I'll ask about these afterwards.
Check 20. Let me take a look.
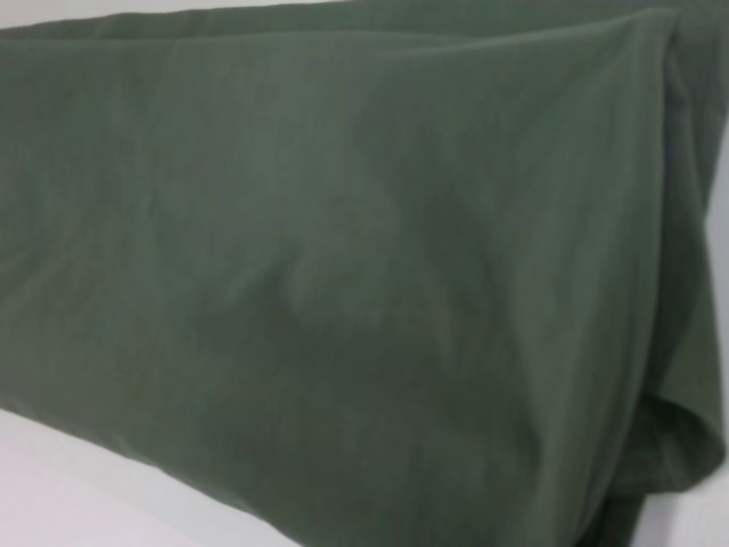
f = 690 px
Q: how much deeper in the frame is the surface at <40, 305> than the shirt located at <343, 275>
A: Something like 5.2 centimetres.
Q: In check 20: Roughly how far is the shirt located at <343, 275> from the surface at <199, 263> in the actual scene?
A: Approximately 7.1 centimetres.
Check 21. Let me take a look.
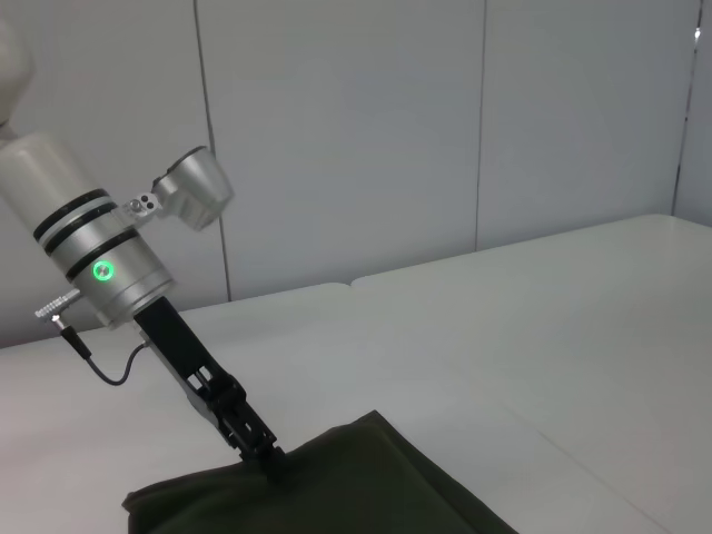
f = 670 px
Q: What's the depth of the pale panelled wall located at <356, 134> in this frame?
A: Maybe 86.6 centimetres.
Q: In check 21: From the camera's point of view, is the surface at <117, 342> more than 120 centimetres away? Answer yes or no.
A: No.
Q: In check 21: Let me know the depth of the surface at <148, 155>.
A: The depth is 77.1 centimetres.
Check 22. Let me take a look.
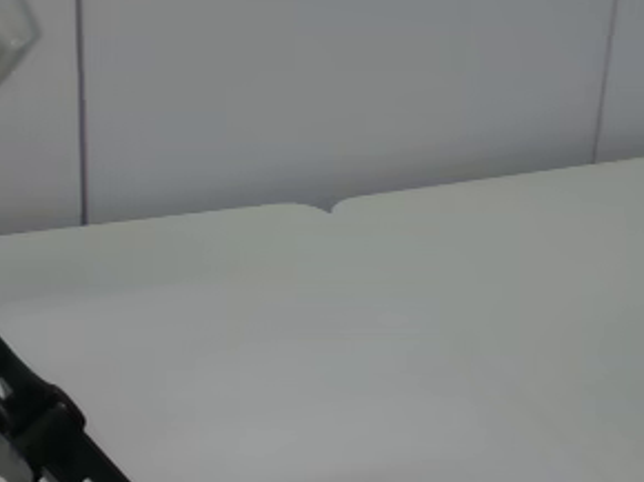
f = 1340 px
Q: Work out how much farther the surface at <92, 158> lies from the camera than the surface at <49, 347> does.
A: Roughly 14.3 centimetres farther from the camera.
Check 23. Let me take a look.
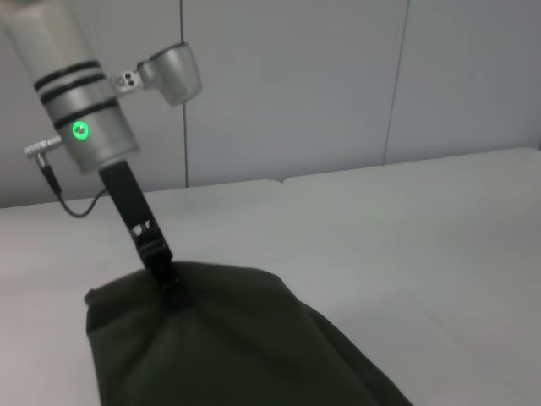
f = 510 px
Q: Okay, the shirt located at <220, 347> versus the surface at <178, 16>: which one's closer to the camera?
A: The closer one is the shirt located at <220, 347>.
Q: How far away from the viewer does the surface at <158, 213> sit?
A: Somewhere near 73.0 centimetres.
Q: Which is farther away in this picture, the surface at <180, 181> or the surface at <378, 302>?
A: It would be the surface at <180, 181>.
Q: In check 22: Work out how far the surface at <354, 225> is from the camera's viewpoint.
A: I'd estimate 85.1 centimetres.
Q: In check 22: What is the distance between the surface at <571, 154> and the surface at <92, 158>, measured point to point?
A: It comes to 35.1 centimetres.
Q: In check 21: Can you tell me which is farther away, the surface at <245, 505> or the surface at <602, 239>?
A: The surface at <602, 239> is deeper.
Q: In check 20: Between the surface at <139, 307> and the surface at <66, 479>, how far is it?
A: Just about 7.4 centimetres.
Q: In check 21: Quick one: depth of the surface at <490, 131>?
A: It's 94.7 centimetres away.
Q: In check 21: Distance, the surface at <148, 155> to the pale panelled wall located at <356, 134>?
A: Best guess: 25.8 centimetres.
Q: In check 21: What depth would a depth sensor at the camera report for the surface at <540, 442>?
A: 55.9 centimetres.
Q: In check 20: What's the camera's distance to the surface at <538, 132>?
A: Approximately 27.4 centimetres.
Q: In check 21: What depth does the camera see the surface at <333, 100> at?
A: About 83.8 centimetres from the camera.
